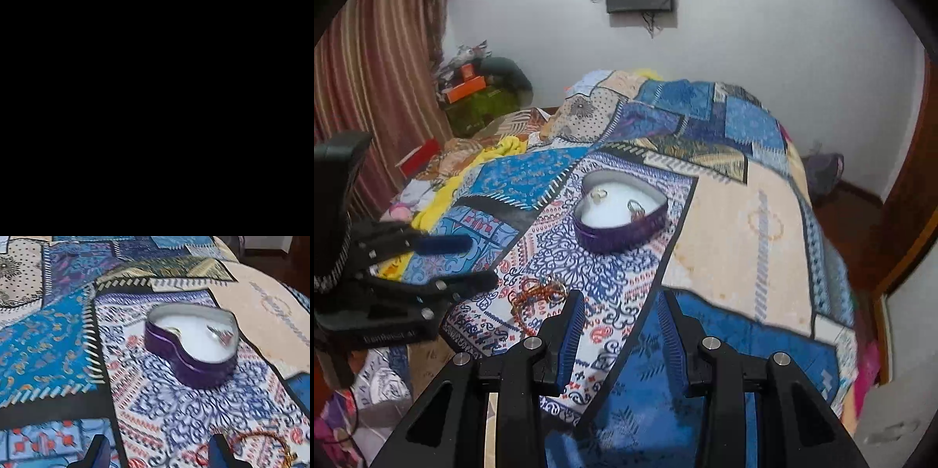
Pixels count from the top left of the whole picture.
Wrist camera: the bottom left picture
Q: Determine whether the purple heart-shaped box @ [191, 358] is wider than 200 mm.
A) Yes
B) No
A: B
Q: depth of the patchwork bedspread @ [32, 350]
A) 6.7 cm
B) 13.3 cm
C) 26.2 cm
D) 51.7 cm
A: C
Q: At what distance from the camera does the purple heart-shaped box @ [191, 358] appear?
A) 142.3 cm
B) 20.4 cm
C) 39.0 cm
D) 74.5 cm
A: B
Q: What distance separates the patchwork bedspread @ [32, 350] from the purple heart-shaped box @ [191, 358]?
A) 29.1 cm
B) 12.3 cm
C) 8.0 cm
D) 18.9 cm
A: D
